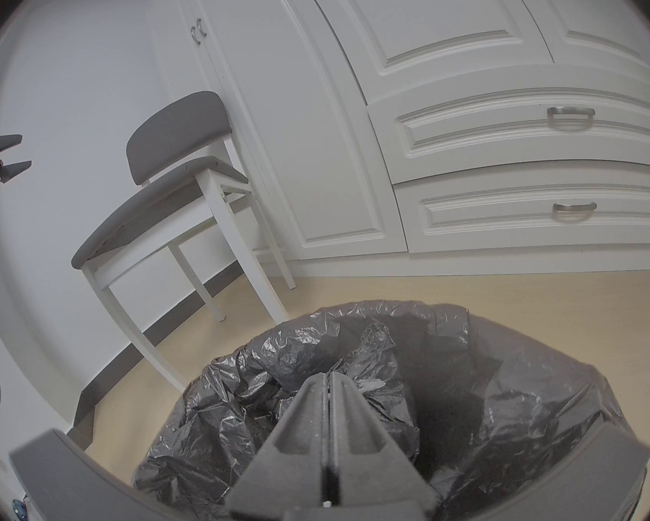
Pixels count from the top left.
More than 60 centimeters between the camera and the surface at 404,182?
No
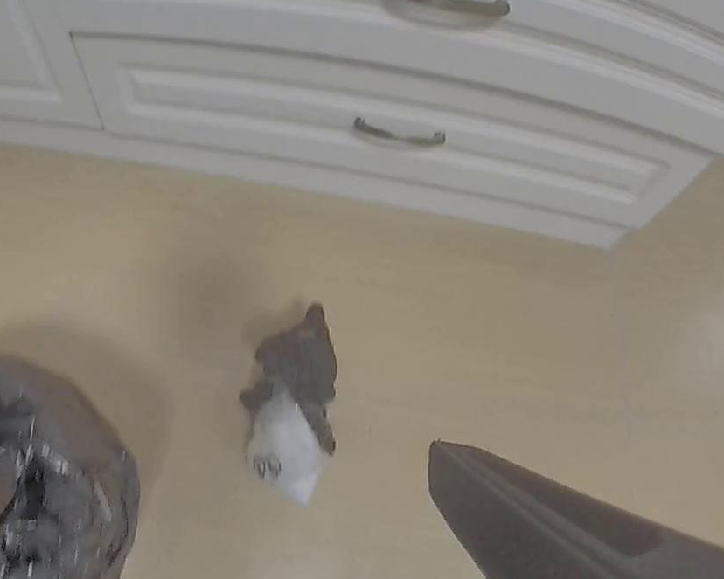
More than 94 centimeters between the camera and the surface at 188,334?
No
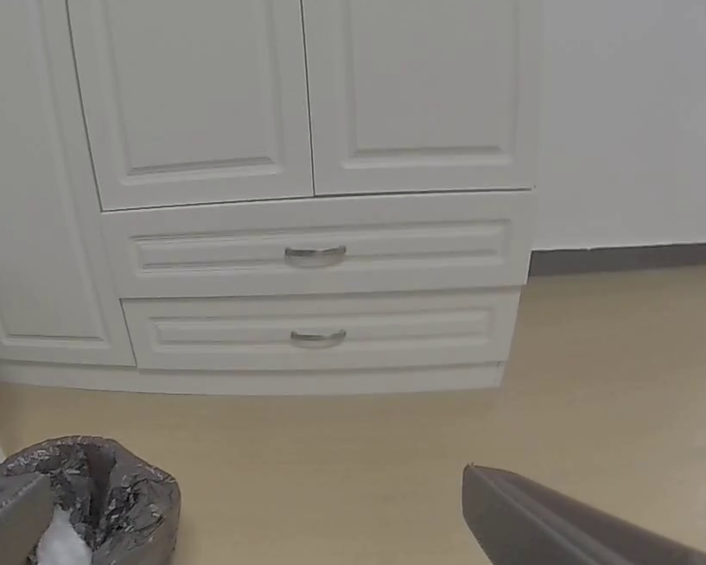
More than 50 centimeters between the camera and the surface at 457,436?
Yes
